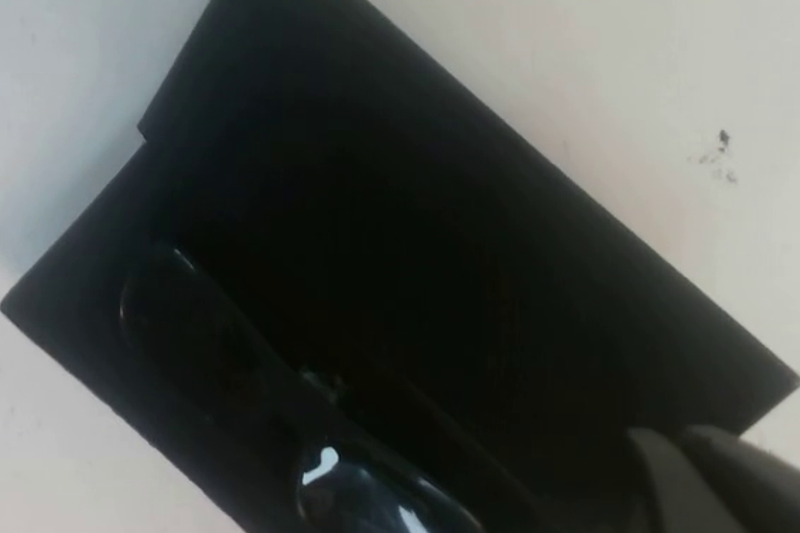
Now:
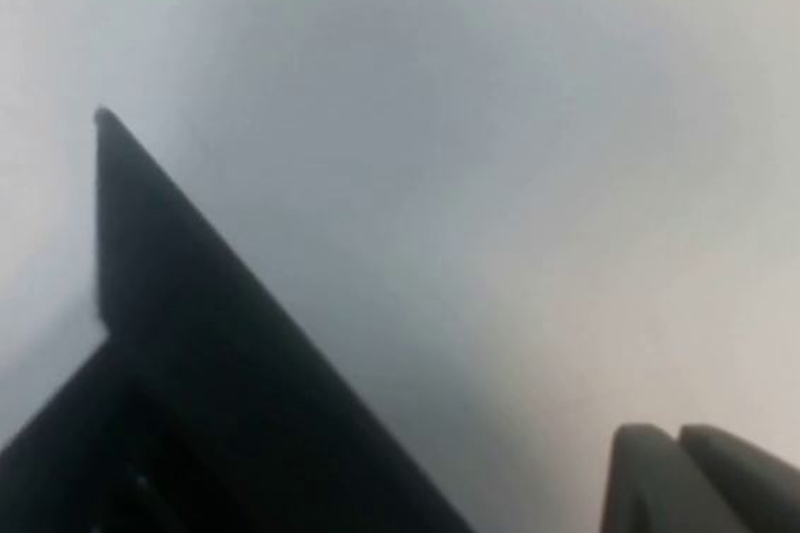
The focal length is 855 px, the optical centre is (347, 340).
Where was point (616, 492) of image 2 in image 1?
on the gripper
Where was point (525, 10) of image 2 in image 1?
out of view
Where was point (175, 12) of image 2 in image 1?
out of view
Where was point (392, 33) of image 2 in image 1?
out of view
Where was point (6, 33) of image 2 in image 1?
out of view
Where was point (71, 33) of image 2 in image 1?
out of view
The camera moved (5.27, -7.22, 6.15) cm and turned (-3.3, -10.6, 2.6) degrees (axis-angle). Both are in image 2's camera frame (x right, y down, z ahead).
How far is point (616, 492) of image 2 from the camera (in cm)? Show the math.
Same point in image 1: it moves with the camera, so can't triangulate
Depth ~ 11.6 cm
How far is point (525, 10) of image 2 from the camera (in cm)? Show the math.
Same point in image 1: out of view, so can't triangulate
Depth ~ 20.6 cm
